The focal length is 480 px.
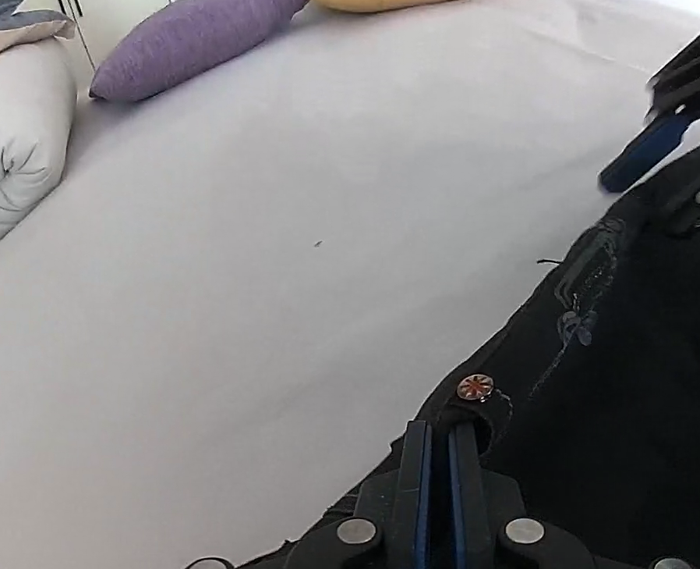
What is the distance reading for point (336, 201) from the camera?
50.0cm

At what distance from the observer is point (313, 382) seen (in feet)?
1.15

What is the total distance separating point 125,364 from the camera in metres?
0.41

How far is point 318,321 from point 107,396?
0.21 meters

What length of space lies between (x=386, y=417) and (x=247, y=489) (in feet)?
0.35

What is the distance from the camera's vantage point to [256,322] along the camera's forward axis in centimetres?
40.7

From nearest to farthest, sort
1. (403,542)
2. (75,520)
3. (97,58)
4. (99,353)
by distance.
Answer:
(403,542)
(75,520)
(99,353)
(97,58)

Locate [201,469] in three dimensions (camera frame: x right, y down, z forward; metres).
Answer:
(-0.110, 0.127, 0.320)

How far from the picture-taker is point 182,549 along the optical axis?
27.9 cm

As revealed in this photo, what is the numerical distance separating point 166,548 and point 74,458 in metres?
0.14

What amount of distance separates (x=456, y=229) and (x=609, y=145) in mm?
221

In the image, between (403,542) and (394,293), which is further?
(394,293)

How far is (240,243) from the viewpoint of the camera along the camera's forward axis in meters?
0.49

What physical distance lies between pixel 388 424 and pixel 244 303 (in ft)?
0.60

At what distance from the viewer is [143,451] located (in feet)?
1.12

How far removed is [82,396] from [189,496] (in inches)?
6.83

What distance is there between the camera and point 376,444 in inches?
11.90

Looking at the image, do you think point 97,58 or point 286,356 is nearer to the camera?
point 286,356

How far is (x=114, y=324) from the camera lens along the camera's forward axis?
458 mm

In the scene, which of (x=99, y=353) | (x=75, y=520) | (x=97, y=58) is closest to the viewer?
(x=75, y=520)

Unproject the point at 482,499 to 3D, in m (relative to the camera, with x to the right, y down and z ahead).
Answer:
(0.025, 0.042, 0.086)

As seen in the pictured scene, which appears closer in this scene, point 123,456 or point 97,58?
point 123,456

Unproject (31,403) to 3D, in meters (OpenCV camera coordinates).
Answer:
(-0.336, 0.109, 0.416)
